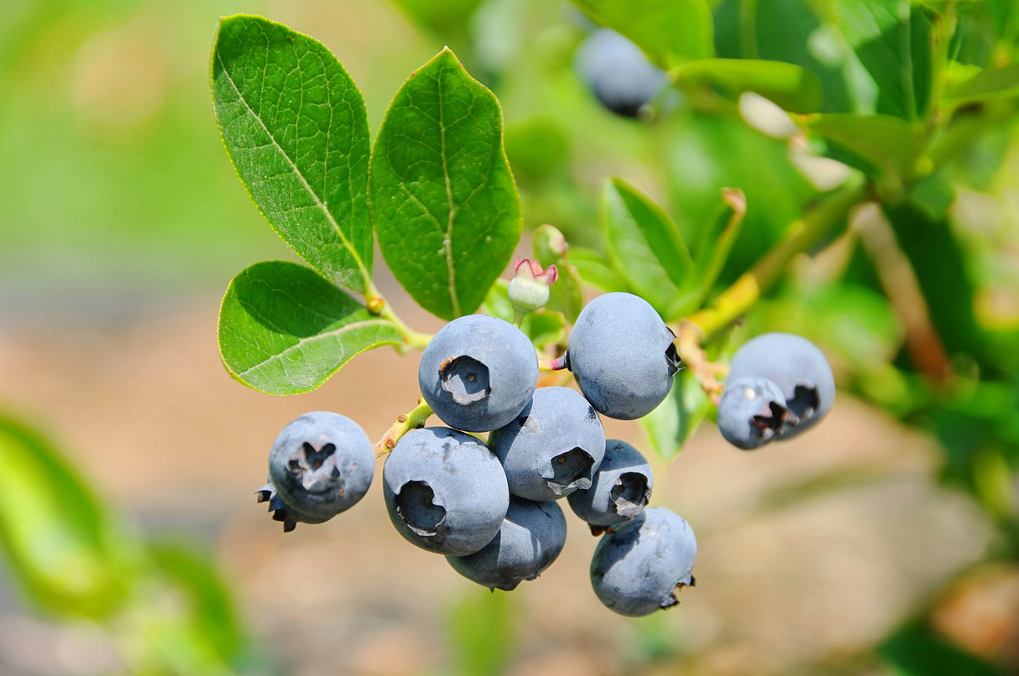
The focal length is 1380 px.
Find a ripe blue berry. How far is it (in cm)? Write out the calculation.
Position in the image: (444, 491)
Endpoints: (400, 439), (489, 542)
Span in the image = √((489 − 400)² + (542 − 439)²) = 136 px
True span ≈ 1.6 cm
Distance = focal length × true span / span in the image = 1380 × 1.6 / 136 = 16.2 cm
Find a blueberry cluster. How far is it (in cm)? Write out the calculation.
Position in the image: (543, 450)
Endpoints: (262, 495), (833, 397)
Span in the image = √((833 − 262)² + (495 − 397)²) = 579 px
True span ≈ 7.1 cm
Distance = focal length × true span / span in the image = 1380 × 7.1 / 579 = 16.9 cm
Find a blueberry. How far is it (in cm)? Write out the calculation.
Position in the image: (622, 356)
Endpoints: (608, 293), (636, 418)
Span in the image = √((636 − 608)² + (418 − 293)²) = 128 px
True span ≈ 1.6 cm
Distance = focal length × true span / span in the image = 1380 × 1.6 / 128 = 17.2 cm
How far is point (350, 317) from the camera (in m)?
0.19
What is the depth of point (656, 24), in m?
0.21
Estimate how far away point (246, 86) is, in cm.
17.1
